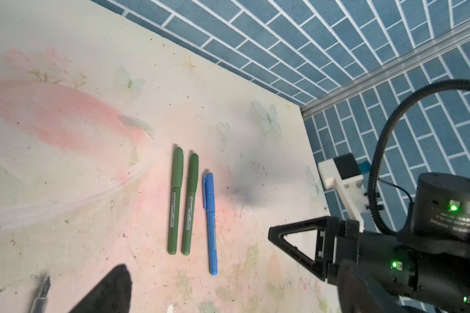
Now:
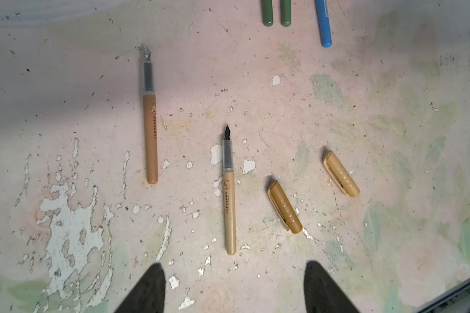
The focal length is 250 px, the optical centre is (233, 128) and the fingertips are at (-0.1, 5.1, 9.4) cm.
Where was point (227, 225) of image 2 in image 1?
out of view
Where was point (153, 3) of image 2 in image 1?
[69, 226]
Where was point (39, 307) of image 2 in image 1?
out of view
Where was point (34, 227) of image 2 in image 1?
out of view
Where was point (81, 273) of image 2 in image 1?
out of view
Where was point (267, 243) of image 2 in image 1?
out of view
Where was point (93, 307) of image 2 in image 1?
out of view
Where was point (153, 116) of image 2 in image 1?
out of view
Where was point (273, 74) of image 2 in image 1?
[168, 303]
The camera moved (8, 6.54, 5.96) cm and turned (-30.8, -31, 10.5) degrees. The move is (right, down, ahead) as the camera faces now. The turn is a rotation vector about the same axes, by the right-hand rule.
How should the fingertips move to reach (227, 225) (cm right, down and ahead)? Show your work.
In image 1: out of view, so can't triangulate
Estimated depth: about 25.7 cm
Right of the camera: about -0.6 cm
Down from the camera: about 9.2 cm
Offset = (right, down, depth) - fingertips = (-0.6, 9.2, 25.7) - (-0.1, 5.1, 9.4) = (-0.5, 4.1, 16.3) cm
Between the fingers? no
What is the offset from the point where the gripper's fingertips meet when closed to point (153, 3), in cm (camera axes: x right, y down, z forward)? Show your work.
In image 1: (69, 226)
Lens distortion: small, but non-square pixels can throw off triangulation
Estimated depth: about 25.3 cm
Right of the camera: about -8.0 cm
Down from the camera: about -11.8 cm
Offset = (right, down, depth) - fingertips = (-8.0, -11.8, 25.3) - (-0.1, 5.1, 9.4) = (-7.9, -16.9, 15.9) cm
Between the fingers? no
